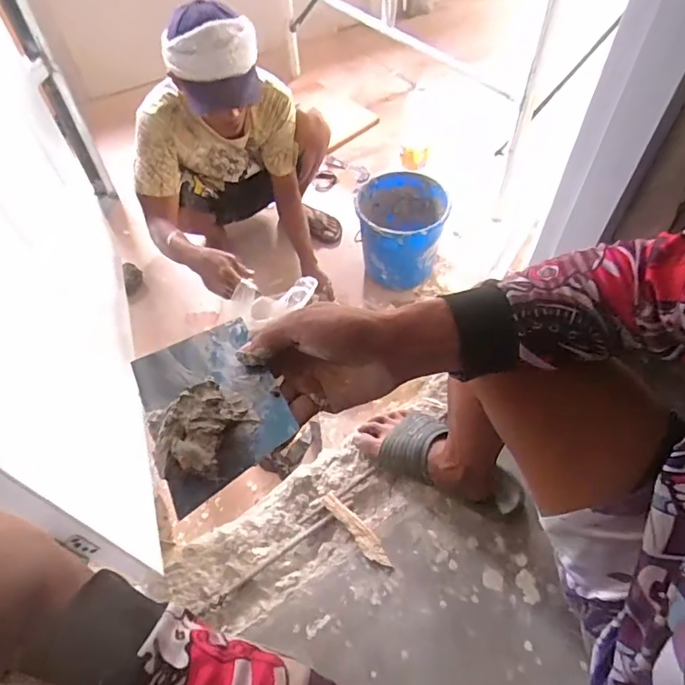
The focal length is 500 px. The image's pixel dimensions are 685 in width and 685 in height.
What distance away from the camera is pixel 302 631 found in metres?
0.74

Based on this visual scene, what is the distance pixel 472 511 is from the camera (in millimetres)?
833

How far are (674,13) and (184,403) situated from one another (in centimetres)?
70.2

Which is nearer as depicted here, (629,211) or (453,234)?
(629,211)

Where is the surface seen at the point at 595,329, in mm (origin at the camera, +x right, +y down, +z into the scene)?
(200, -11, 399)

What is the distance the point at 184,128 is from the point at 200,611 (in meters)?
1.00

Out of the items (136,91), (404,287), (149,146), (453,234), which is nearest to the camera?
(149,146)

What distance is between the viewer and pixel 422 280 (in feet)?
4.78

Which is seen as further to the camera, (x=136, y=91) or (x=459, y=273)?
(x=136, y=91)

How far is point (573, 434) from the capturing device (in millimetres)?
498

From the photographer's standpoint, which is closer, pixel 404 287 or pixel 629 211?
pixel 629 211

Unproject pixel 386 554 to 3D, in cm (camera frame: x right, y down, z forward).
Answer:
(7.0, 33.5, 80.4)

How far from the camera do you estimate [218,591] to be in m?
0.79

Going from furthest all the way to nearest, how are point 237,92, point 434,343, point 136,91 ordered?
point 136,91 → point 237,92 → point 434,343

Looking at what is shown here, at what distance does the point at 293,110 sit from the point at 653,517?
1.21 m

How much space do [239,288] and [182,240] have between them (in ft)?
0.63

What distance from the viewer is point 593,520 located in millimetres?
467

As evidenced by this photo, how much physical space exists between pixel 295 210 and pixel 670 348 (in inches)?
45.40

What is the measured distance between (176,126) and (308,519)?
3.009 feet

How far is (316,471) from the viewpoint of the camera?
889mm

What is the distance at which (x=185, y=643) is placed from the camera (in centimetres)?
29.3

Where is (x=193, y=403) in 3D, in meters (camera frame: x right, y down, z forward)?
(-0.101, 0.041, 0.341)

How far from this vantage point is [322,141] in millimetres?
1353
